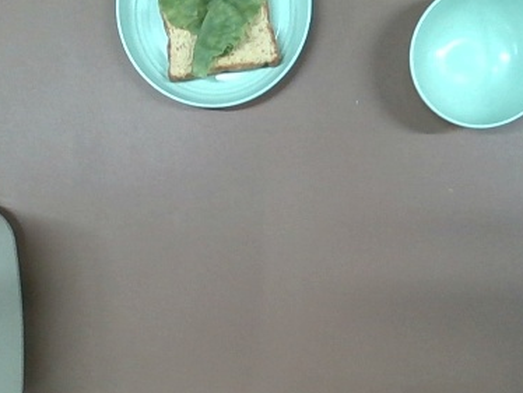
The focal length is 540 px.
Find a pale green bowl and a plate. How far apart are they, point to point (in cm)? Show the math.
Pale green bowl: at (485, 42), depth ≈ 53.9 cm
Plate: at (141, 28), depth ≈ 56.2 cm
Offset in the image plane ≈ 34.9 cm
Depth offset = 56.2 - 53.9 = 2.3 cm
Distance = √(offset in the image plane² + depth offset²) = √(34.9² + 2.3²) = 35.0 cm
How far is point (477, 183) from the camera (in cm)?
57.0
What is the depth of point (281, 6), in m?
0.55
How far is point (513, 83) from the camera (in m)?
0.53
